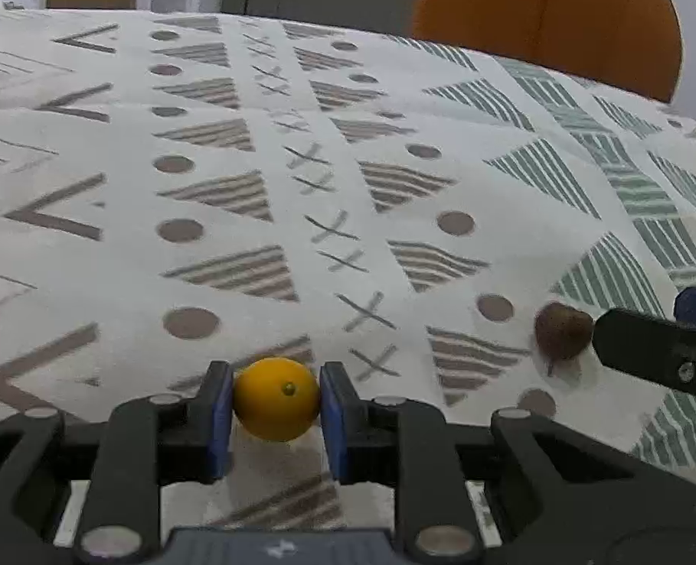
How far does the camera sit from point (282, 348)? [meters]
0.192 meters, roughly.
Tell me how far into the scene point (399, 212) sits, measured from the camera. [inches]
Close to 10.2 inches.
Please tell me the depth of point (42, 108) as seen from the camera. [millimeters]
255 millimeters.
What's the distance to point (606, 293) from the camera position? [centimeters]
It's 26.2 centimeters away.
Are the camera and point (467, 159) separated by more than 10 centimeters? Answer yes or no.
Yes.
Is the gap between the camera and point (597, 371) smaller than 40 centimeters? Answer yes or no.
Yes.
